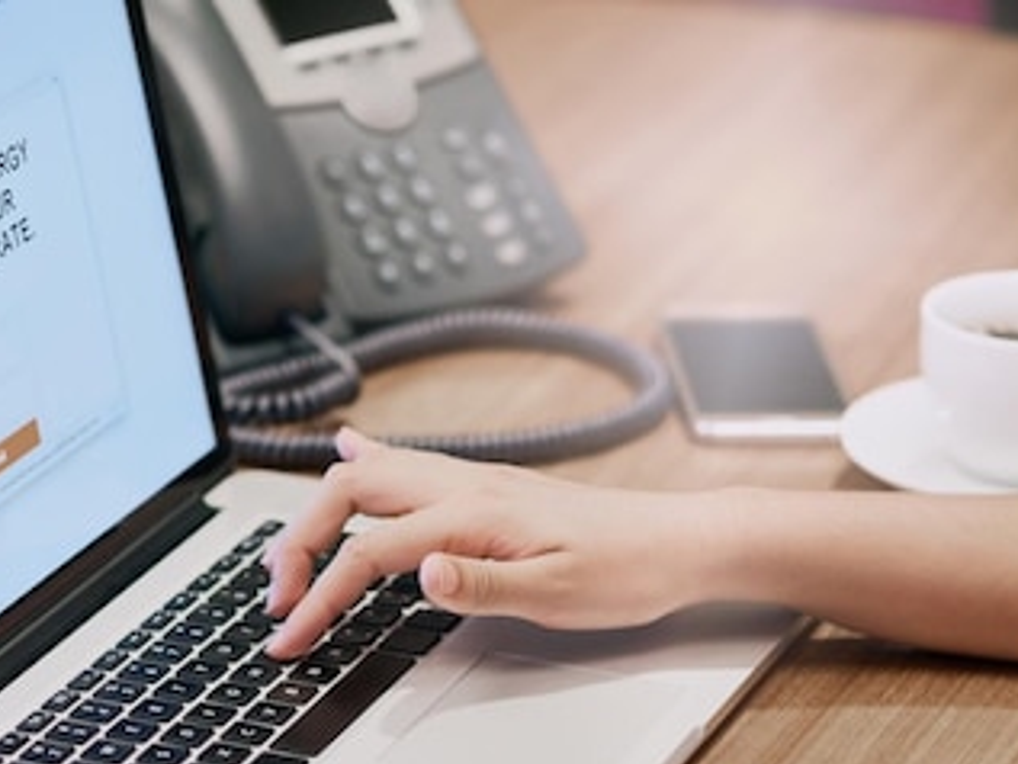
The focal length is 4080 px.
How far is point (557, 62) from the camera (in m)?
2.35
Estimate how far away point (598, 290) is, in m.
2.04
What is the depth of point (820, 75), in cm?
229.2
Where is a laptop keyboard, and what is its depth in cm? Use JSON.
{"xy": [203, 711], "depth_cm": 163.0}
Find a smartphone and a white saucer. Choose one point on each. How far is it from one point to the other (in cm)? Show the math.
Smartphone: at (753, 377), depth ~ 191.7 cm
White saucer: at (926, 444), depth ~ 183.4 cm
Gap across the image ~ 8.0 cm
Depth gap = 191.7 - 183.4 = 8.3 cm
Distance = sqrt(gap across the image**2 + depth gap**2) = sqrt(8.0**2 + 8.3**2) = 11.5 cm
